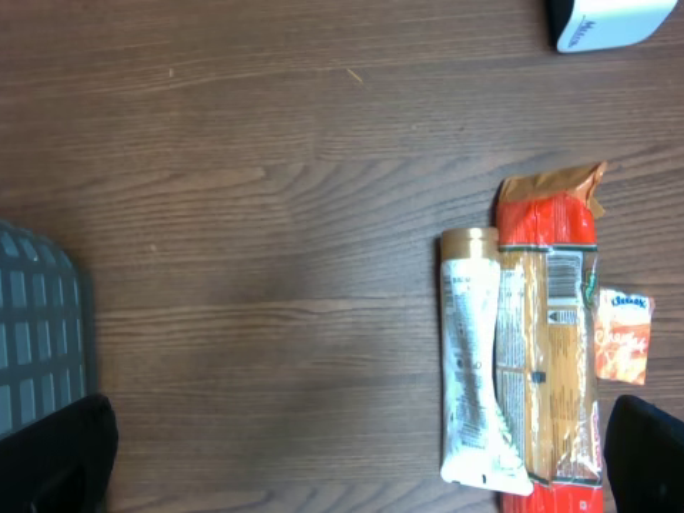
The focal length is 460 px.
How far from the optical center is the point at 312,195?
42.3 centimetres

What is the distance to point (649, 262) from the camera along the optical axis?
0.41 meters

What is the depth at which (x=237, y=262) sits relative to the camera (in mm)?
420

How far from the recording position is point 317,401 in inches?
15.98

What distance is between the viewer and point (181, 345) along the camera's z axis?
415 mm

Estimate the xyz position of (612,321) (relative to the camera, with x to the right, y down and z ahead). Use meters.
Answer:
(0.222, 0.053, 0.372)

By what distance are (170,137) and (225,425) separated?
266 millimetres

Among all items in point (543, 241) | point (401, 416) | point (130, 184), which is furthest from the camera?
point (130, 184)

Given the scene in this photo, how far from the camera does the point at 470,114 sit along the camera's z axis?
0.42 meters

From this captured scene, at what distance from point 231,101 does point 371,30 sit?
0.485 feet

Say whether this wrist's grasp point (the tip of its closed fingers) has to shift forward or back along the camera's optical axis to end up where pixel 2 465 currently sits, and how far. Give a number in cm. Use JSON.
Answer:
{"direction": "back", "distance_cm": 2.8}

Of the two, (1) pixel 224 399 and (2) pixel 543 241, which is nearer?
(2) pixel 543 241

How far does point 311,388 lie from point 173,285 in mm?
154

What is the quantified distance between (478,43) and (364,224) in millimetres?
203

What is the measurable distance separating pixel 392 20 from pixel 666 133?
0.28 metres

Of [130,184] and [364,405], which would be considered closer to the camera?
[364,405]

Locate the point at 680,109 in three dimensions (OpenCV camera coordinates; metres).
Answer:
(0.315, -0.137, 0.418)

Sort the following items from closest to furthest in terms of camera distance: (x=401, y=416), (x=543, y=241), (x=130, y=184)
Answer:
(x=543, y=241) < (x=401, y=416) < (x=130, y=184)

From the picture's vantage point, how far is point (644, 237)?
1.339 ft

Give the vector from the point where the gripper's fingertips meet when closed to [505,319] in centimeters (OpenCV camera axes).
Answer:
(12.8, 1.6, 26.8)

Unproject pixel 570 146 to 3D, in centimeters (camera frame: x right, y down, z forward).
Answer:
(21.0, -10.2, 41.9)

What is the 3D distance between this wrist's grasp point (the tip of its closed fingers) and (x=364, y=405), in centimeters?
32.4

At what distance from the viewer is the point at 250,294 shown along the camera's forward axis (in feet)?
1.37

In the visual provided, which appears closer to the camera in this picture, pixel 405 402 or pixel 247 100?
pixel 405 402

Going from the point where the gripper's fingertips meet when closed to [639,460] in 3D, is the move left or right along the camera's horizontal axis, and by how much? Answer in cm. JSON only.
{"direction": "right", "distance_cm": 5.0}

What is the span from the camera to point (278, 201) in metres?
0.42

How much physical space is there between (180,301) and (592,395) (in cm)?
35.1
